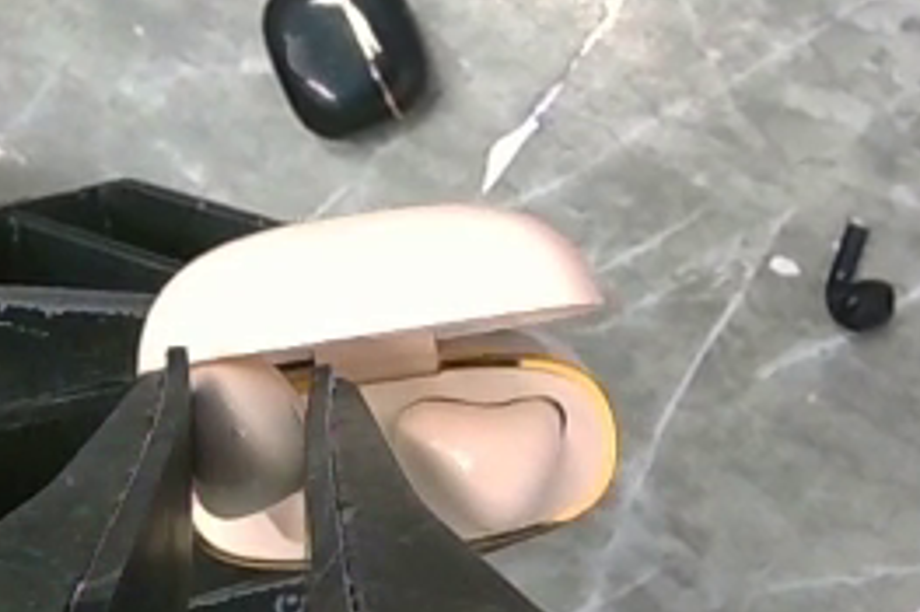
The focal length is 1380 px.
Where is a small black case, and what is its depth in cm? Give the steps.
Pixel: (344, 50)
Opposite edges: (276, 77), (414, 16)
Span in pixels = √((414 - 276)² + (77 - 16)²) = 151 px
Actual span ≈ 4.5 cm
Distance = focal length · actual span / span in pixels = 1380 · 4.5 / 151 = 41.1 cm
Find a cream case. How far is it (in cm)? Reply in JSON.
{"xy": [512, 452], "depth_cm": 15.9}
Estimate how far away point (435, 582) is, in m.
0.088
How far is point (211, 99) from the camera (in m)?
0.446
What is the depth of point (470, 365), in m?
0.162
